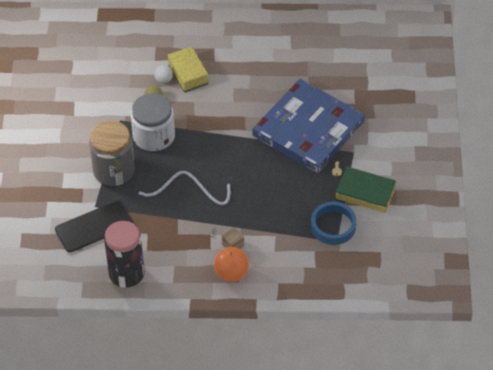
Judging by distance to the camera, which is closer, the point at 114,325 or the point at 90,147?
the point at 90,147

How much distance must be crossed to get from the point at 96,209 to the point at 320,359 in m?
0.945

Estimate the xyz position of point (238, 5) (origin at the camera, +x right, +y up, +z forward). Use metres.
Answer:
(-0.018, 0.408, 3.898)

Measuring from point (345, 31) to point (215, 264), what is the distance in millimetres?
716

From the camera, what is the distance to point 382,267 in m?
3.462

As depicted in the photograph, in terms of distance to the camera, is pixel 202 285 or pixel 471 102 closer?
pixel 202 285

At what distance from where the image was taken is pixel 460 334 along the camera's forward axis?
4.298 metres

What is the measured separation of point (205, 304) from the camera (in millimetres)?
3412

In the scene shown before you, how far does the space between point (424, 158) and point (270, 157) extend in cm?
32.5

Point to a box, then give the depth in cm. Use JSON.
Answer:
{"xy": [308, 125], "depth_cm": 365.1}

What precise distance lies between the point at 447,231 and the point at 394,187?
0.147m

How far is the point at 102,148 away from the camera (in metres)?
3.501

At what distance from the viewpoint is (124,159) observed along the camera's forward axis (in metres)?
3.532

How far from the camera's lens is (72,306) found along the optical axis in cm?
341.3

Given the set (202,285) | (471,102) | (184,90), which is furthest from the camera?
(471,102)

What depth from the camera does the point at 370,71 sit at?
3.775m

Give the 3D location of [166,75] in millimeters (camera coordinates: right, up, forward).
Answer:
(-173, 237, 3732)

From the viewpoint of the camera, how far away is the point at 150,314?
3.419 meters

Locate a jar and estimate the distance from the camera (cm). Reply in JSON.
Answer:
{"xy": [152, 122], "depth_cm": 357.2}
